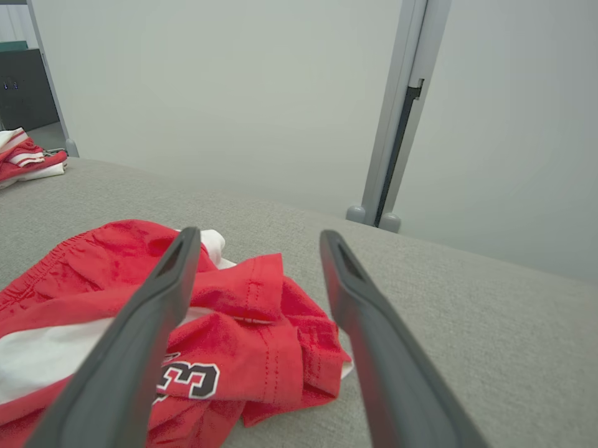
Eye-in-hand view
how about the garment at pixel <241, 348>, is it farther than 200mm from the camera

no

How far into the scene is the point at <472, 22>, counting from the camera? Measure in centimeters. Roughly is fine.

47cm

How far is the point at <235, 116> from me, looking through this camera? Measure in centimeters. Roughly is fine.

68cm

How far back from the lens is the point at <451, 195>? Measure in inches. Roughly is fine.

24in

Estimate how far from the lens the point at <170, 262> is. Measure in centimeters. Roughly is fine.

9cm

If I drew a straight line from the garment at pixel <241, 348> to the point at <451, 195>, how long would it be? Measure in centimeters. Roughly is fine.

57cm

